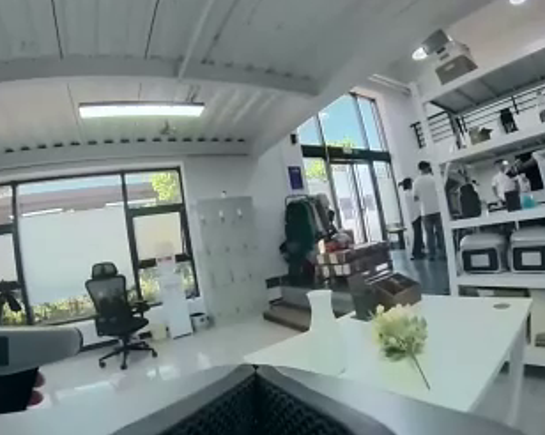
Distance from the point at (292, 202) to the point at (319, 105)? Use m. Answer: I'd say 1.799 metres.
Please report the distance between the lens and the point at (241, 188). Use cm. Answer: It's about 440.4 centimetres away.
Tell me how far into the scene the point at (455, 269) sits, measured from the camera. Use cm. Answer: 149.0 centimetres, roughly.
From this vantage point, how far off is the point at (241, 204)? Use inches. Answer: Its depth is about 154.2 inches.
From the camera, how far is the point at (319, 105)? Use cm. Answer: Close to 309.9 centimetres.
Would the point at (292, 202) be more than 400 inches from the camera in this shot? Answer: no
